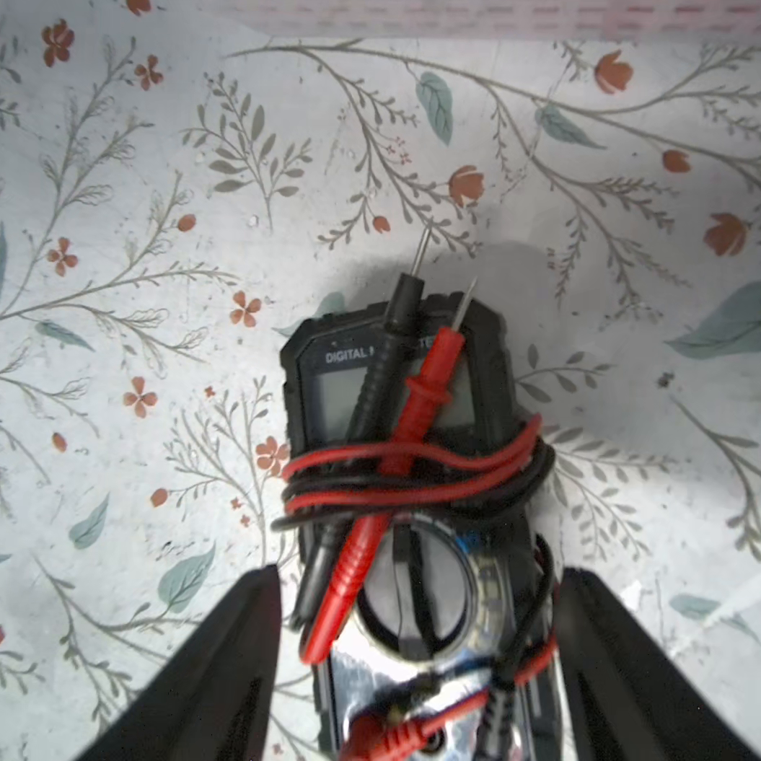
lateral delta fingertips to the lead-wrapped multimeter Right: 0.6 cm
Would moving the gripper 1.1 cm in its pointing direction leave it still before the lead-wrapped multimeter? Yes
